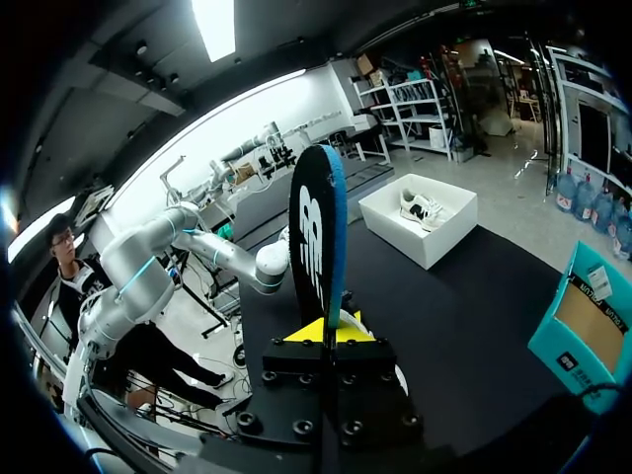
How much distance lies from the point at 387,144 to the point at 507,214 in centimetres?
362.3

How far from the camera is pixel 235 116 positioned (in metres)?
3.569

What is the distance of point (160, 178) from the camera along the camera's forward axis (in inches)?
56.51

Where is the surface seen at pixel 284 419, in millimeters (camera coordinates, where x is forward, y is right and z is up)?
(48, -15, -57)

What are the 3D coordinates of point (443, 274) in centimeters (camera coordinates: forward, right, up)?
(58.0, 35.6, -9.8)

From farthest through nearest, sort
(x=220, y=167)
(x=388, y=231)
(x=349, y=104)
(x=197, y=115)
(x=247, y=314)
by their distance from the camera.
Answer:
(x=349, y=104) > (x=197, y=115) > (x=220, y=167) > (x=247, y=314) > (x=388, y=231)

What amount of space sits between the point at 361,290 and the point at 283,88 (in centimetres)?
485.0

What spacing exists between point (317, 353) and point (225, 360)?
2.081 meters

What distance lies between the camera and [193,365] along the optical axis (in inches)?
43.75

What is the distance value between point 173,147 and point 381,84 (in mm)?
4724

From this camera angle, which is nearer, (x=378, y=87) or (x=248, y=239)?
(x=248, y=239)

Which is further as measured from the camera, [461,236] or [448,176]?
[448,176]

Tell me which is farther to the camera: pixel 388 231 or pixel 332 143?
pixel 332 143

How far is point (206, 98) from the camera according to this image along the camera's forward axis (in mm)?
3062

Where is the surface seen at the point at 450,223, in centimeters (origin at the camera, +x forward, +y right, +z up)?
(56.6, 37.2, 6.0)

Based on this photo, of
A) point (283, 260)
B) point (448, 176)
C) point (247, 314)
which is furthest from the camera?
point (448, 176)

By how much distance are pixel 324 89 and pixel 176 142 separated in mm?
3636

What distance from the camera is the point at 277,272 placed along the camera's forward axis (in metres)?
0.591

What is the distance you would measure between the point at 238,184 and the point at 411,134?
153.49 inches

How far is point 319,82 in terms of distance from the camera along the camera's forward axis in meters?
3.820

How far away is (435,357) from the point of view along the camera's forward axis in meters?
0.403

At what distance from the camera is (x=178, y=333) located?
6.945ft

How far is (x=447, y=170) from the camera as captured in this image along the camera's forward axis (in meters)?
2.638
